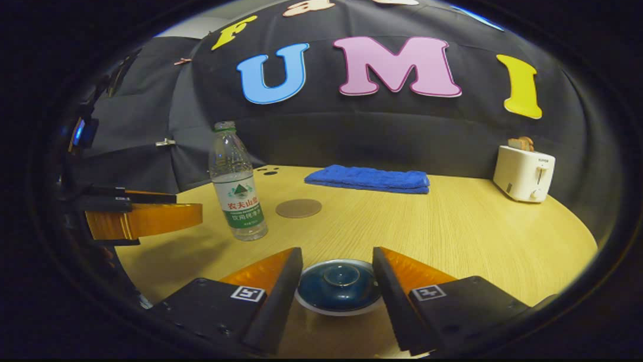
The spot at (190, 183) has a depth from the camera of 82.9 centimeters.
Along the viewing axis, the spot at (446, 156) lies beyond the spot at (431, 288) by 46.5 centimeters.
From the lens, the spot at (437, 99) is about 45.6 centimeters away.
